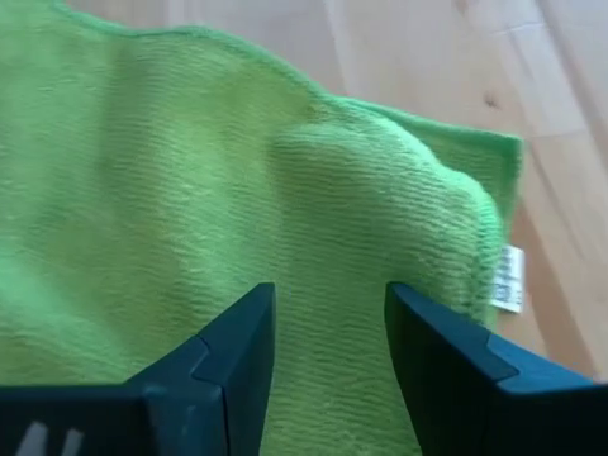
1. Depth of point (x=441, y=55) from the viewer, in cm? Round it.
16 centimeters
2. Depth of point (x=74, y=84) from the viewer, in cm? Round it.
14 centimeters
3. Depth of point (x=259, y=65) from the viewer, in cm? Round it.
15 centimeters
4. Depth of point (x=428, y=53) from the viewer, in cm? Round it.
16 centimeters
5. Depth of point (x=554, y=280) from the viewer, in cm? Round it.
13 centimeters
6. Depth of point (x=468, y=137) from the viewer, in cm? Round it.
14 centimeters
